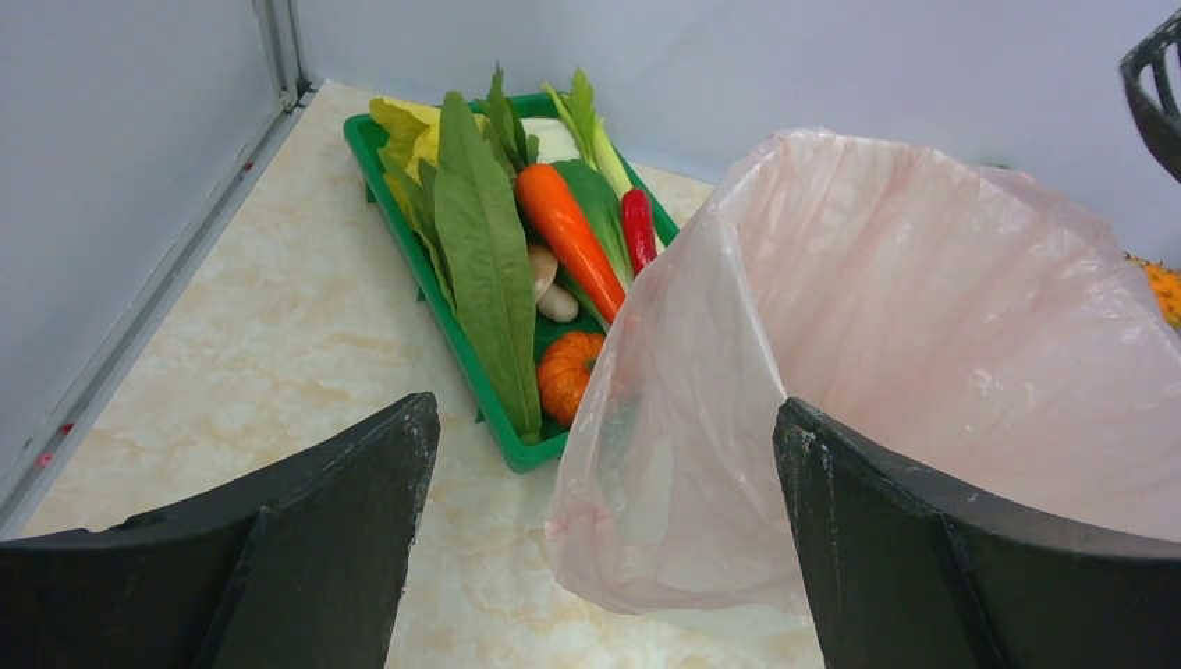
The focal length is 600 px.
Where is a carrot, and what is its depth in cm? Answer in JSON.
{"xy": [548, 201], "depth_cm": 49.2}
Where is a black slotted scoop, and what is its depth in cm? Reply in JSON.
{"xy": [1153, 110], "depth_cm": 23.7}
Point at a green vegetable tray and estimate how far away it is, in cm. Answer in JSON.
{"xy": [366, 135], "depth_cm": 54.7}
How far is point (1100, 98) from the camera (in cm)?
62.6
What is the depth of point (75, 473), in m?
0.382
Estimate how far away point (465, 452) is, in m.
0.455
